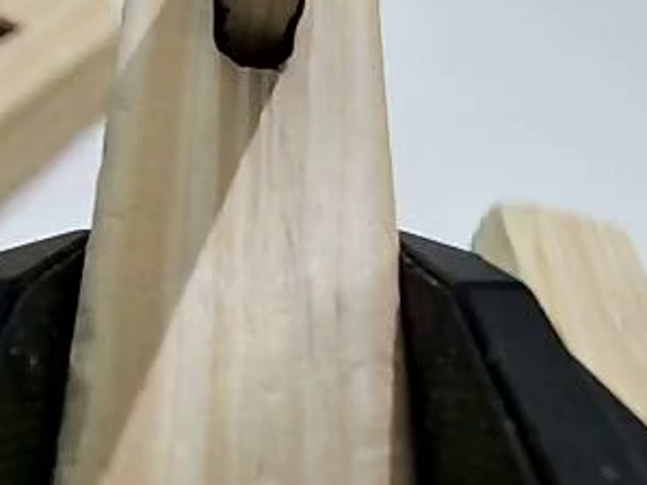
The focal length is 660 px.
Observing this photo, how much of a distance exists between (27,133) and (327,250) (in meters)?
0.114

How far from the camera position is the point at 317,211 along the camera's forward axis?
8.6 cm

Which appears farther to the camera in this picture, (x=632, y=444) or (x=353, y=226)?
(x=353, y=226)

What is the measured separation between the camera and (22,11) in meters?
0.180

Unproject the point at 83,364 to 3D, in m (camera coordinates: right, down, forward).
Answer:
(-0.028, 0.014, 0.075)

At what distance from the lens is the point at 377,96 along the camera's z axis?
0.096 metres

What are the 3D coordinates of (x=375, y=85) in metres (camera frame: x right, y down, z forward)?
(0.007, -0.023, 0.096)

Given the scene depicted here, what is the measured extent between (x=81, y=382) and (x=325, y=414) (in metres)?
0.029

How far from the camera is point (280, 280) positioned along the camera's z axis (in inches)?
3.22

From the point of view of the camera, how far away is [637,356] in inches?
6.62

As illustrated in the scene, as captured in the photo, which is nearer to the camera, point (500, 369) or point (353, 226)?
point (500, 369)

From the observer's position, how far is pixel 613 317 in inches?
6.90

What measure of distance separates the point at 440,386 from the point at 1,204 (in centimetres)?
13.2

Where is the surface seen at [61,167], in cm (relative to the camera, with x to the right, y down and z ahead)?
(-7.4, -2.1, 17.6)

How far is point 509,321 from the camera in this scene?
7.3 cm

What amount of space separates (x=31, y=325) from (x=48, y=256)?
0.013 meters

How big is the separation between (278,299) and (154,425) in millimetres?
20

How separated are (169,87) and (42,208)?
0.310ft

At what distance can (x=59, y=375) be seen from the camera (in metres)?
0.078

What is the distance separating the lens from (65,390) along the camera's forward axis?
0.079m
